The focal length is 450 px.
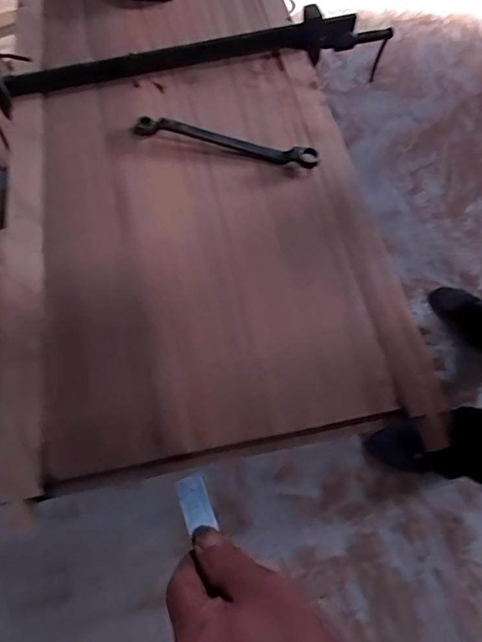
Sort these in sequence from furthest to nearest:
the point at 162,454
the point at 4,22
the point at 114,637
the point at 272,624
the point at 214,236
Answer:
the point at 4,22 → the point at 114,637 → the point at 214,236 → the point at 162,454 → the point at 272,624

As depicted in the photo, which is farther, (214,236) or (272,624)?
(214,236)

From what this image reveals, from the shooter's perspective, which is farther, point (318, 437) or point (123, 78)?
point (123, 78)

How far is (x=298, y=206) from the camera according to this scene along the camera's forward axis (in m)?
0.435

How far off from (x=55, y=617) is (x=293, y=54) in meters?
1.121

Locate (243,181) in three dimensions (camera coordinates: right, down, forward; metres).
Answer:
(0.003, -0.140, 0.438)

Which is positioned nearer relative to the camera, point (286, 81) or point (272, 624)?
point (272, 624)

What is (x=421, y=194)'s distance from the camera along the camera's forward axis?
4.203 feet

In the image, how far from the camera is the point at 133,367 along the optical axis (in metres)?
0.394

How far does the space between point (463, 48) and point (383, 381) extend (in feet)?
5.148

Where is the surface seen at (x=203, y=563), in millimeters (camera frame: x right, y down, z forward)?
(-23, 146, 296)

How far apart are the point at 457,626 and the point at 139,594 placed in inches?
25.24

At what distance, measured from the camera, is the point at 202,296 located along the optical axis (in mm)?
424

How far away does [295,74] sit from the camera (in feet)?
1.600

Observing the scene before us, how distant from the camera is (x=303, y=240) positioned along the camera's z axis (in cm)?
43.3

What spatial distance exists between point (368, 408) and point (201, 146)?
0.988 ft

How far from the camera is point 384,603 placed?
101.3 centimetres

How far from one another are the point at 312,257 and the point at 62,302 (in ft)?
0.764

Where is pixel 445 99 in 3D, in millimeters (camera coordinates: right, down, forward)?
(658, -717, 1398)

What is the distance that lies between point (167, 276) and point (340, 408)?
7.54 inches

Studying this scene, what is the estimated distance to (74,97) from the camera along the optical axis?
19.39 inches

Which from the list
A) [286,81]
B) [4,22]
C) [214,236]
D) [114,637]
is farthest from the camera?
[4,22]

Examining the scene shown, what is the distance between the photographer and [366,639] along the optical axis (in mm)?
995
